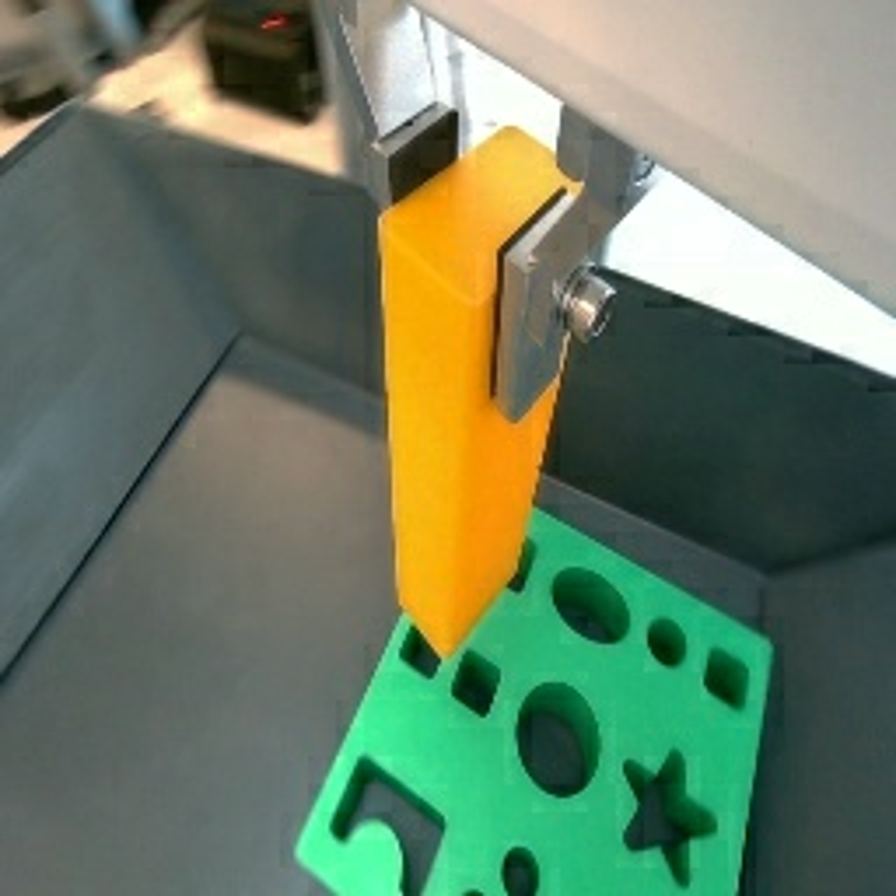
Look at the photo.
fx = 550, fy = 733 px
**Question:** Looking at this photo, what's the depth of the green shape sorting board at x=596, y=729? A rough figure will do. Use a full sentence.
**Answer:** The green shape sorting board at x=596, y=729 is at a depth of 35cm.

